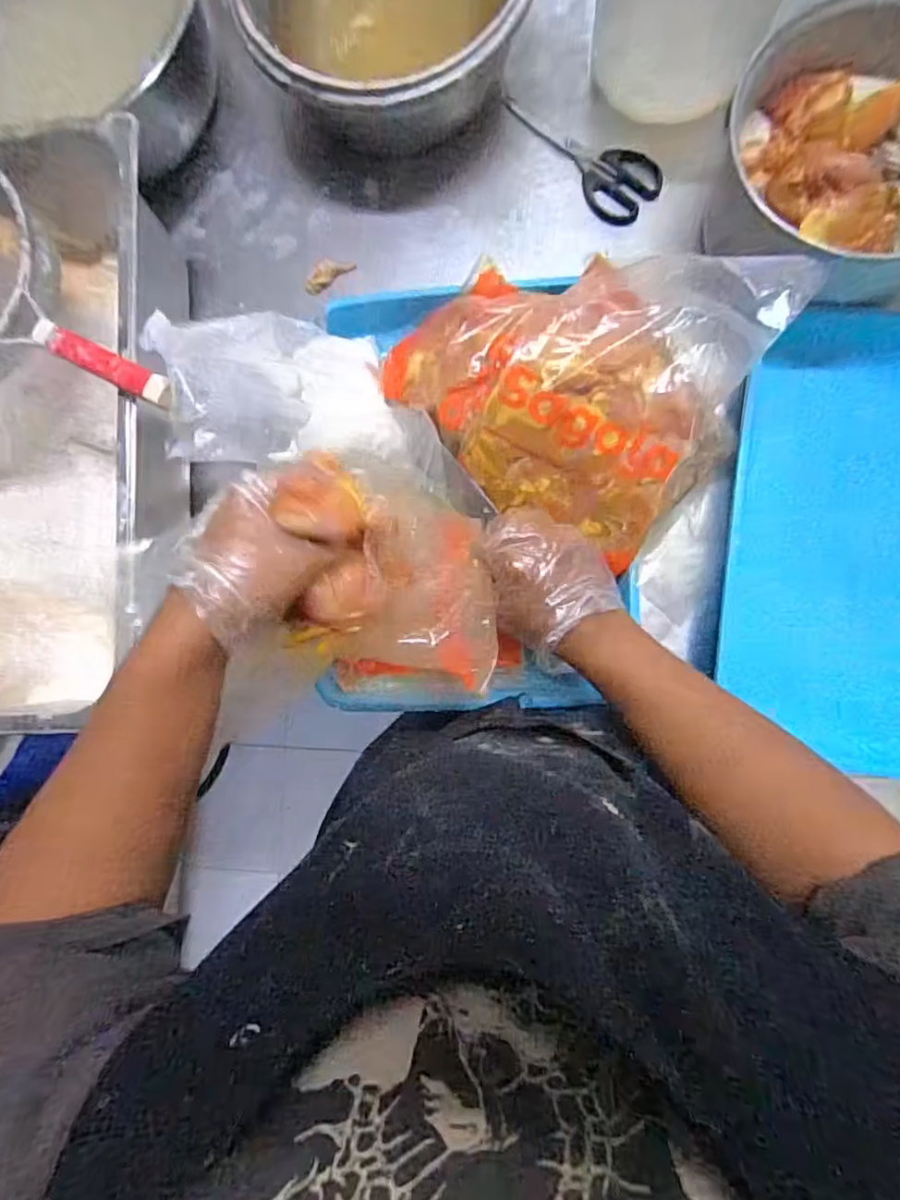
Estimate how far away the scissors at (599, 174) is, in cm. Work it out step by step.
Opposite edges: (503, 104), (662, 172)
Physical span across the line of sight ≈ 18.0 cm
Apparent span = √((662 − 503)² + (172 − 104)²) = 173 px
Focal length ≈ 590 px
Distance = focal length × physical span / apparent span = 590 × 18.0 / 173 = 61.4 cm
